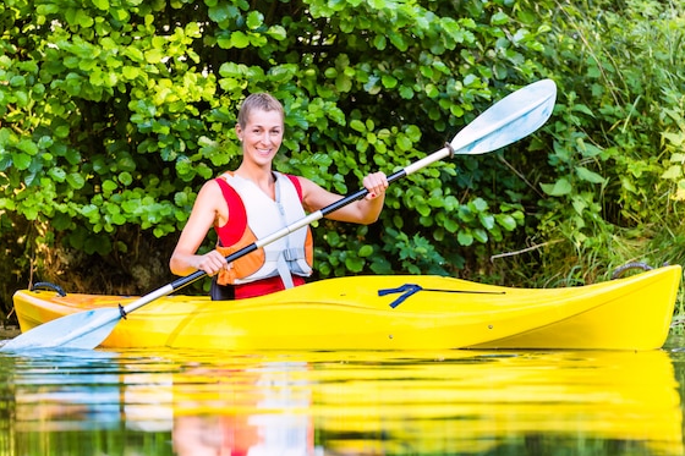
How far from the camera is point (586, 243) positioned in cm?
1226

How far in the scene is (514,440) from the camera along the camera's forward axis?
14.6ft

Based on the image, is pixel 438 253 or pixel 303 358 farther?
pixel 438 253

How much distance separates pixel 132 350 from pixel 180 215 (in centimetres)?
197

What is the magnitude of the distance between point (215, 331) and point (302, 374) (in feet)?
6.93

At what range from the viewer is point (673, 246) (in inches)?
472

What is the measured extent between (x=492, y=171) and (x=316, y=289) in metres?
4.26

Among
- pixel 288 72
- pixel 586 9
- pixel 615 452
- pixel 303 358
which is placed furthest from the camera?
pixel 586 9

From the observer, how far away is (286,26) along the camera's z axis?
12196mm

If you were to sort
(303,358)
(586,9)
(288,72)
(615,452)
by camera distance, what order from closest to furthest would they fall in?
(615,452), (303,358), (288,72), (586,9)

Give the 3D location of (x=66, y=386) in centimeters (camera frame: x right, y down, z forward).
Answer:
(-73, 42, 661)

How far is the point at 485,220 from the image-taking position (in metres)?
11.9

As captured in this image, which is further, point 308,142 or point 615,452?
point 308,142

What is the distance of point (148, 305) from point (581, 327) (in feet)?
6.94

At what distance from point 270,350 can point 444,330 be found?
0.75m

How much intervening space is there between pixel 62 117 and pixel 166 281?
1.90 metres

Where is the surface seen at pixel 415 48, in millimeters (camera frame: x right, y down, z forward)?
(357, -883, 12282)

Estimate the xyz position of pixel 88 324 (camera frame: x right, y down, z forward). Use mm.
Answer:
(-967, 368, 9528)

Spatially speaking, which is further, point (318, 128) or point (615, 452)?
point (318, 128)

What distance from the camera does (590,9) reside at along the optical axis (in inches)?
608

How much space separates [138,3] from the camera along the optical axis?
1081 centimetres

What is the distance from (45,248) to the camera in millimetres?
13496

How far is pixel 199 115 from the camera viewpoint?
1192cm
